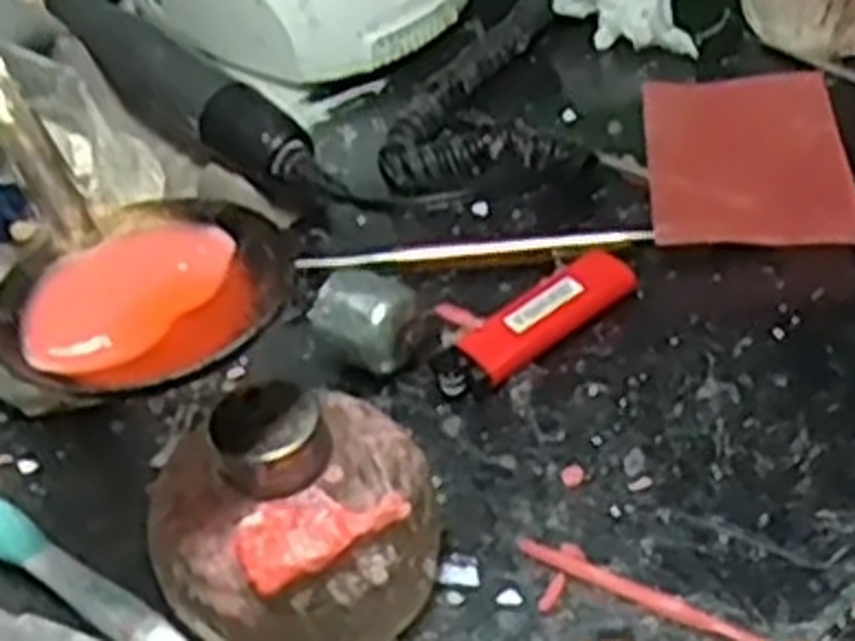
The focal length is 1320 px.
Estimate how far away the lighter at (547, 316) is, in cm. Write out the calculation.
Edges: (438, 387), (626, 262)
Real span ≈ 7.8 cm
Span in the image = sqrt((626 - 438)^2 + (387 - 262)^2) = 226 px
Depth = focal length * real span / span in the image = 1320 * 7.8 / 226 = 45.6 cm
